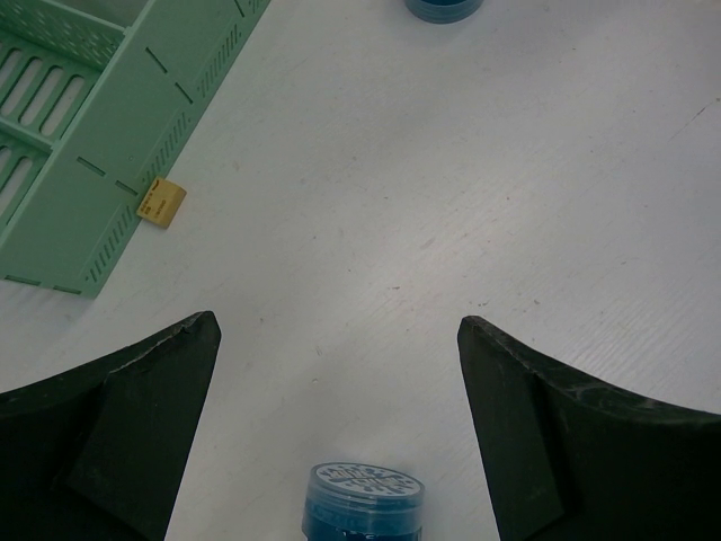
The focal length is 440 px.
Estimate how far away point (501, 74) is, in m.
0.317
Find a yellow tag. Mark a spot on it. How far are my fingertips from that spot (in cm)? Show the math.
Where the fingertips would meet: at (336, 324), depth ≈ 14.9 cm
Yellow tag: at (160, 203), depth ≈ 31.9 cm
Forward = object depth − fingertip depth = 31.9 − 14.9 = 17.0 cm
Right of the fingertips ≈ -13.3 cm
Down from the fingertips ≈ -6.8 cm
Straight-line distance = √(forward² + right² + down²) = √(17.0² + (-13.3)² + (-6.8)²) = 22.6 cm
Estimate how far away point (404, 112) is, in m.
0.321
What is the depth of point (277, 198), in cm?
32.1
